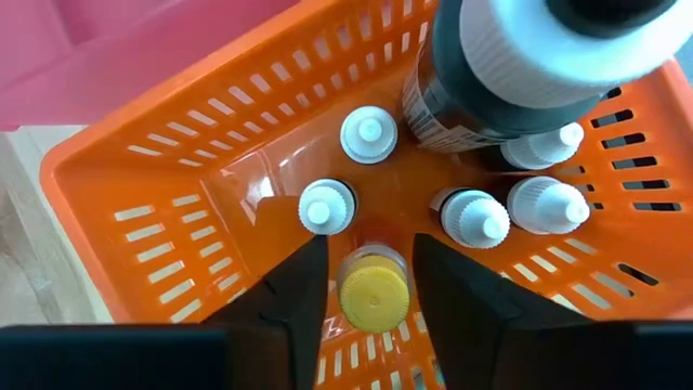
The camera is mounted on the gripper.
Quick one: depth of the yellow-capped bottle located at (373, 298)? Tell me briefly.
7.9 cm or so.
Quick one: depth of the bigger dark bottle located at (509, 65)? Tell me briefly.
5.1 cm or so.
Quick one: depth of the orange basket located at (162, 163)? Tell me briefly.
12.1 cm or so.
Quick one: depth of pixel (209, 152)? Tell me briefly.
13.1 cm or so.
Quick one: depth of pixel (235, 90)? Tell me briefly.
10.1 cm or so.
